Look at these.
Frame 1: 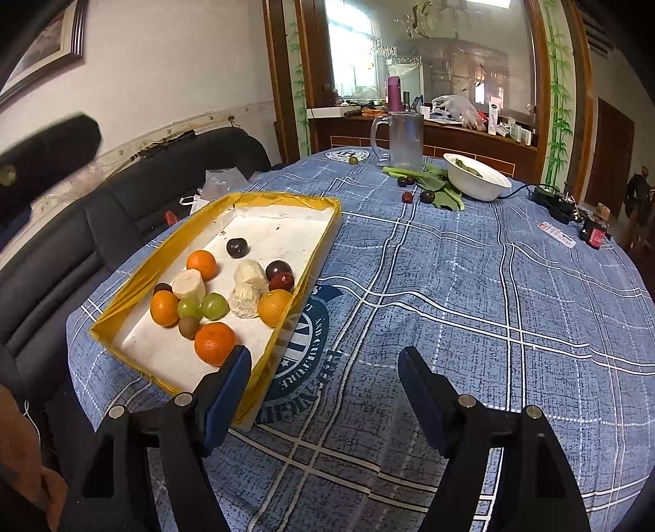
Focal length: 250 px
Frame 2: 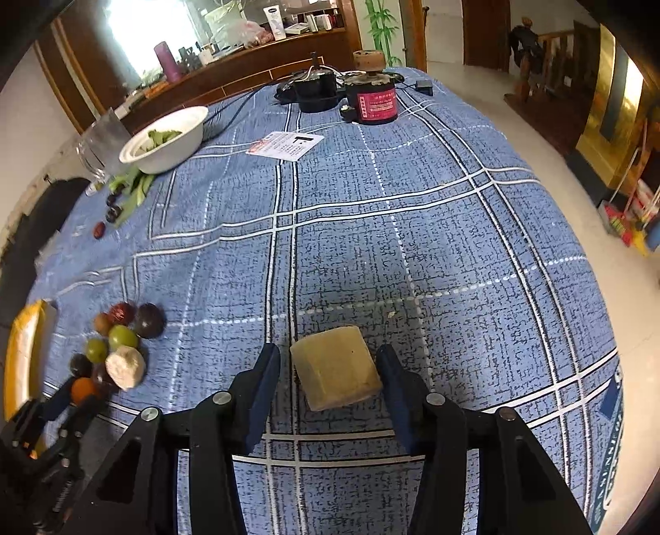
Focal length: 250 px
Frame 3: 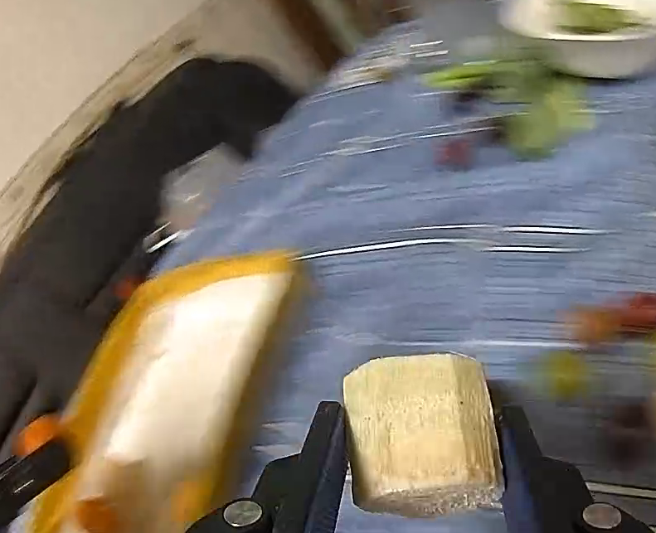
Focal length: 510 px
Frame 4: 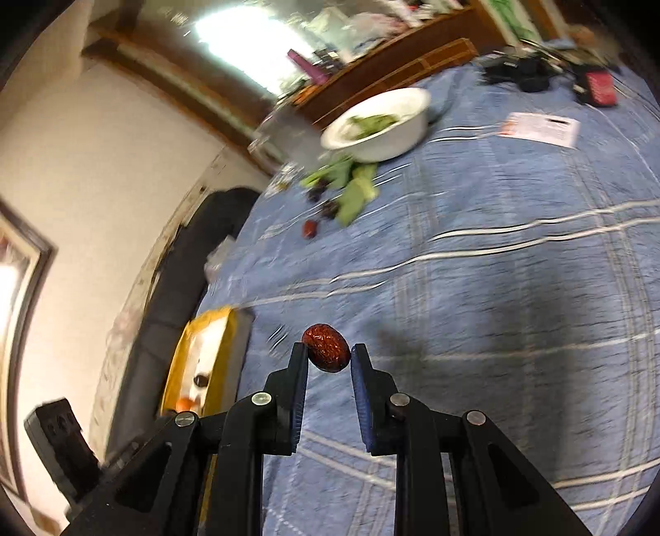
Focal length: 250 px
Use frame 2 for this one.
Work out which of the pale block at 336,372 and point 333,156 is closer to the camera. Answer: The pale block at 336,372.
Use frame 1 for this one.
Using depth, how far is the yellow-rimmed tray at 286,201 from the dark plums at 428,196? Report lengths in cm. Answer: 23.6 cm.
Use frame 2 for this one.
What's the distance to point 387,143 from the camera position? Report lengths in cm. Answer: 21.5 cm.
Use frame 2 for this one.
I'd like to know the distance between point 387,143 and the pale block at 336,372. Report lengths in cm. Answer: 21.5 cm.
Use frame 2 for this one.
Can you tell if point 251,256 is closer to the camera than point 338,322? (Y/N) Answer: N.
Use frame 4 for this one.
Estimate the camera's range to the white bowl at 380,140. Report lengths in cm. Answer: 24.3 cm.
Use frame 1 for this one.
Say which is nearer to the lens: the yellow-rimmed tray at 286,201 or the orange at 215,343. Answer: The orange.
